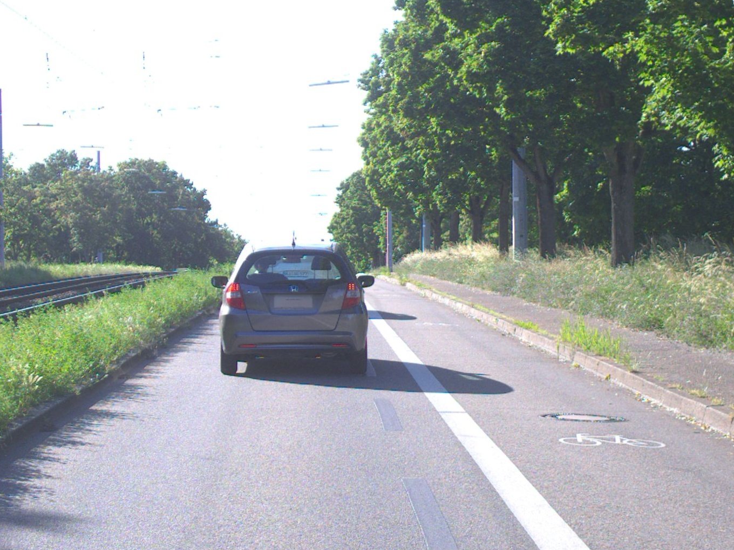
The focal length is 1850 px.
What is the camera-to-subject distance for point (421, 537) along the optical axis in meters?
9.37

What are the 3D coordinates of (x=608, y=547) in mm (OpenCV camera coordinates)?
(1211, 1358, 9315)

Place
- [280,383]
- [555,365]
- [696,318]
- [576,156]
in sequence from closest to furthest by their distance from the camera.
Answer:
[280,383] → [555,365] → [696,318] → [576,156]

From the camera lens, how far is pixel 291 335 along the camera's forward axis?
19.7 meters

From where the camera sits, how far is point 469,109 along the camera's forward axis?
161 feet

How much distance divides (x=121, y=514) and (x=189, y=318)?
1963 cm

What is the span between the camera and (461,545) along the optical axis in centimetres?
916

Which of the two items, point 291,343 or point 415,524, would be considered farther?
point 291,343

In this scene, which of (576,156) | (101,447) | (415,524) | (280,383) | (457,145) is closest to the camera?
(415,524)

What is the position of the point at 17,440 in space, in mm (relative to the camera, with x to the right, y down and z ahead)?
(-2432, 1148, 12853)

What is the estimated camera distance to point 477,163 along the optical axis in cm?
6157

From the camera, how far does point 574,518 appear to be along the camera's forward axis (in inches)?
401

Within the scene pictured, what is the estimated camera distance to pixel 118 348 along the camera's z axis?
19.6 metres

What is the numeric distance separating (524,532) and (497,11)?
2990 cm

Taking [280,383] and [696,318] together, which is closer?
[280,383]

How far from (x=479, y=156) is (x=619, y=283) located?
27.2 m

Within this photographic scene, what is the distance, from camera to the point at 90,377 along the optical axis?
645 inches

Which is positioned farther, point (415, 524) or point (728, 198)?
point (728, 198)

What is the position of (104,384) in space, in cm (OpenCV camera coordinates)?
(-235, 97, 1656)

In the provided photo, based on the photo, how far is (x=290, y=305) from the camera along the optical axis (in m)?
19.7

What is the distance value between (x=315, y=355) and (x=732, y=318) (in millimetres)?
6514

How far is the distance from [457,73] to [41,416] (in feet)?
119

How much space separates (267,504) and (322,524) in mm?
683
